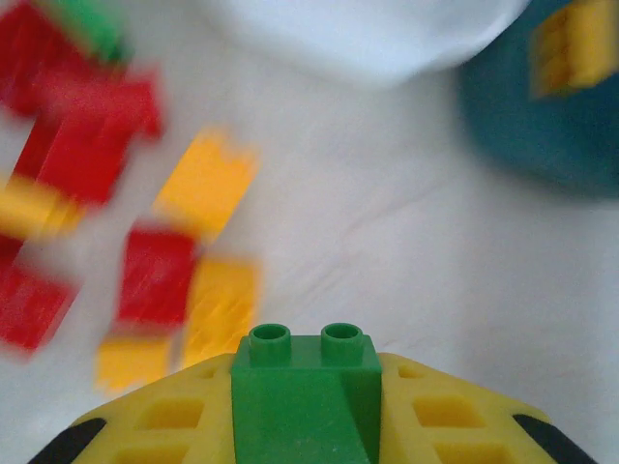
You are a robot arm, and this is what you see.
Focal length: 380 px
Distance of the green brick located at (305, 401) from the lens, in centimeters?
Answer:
7.1
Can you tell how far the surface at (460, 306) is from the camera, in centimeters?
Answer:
23.6
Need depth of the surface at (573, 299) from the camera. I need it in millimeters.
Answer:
258
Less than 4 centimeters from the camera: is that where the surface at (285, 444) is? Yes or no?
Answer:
no
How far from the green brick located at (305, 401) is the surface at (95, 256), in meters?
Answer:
0.156
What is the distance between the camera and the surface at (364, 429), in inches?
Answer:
2.4
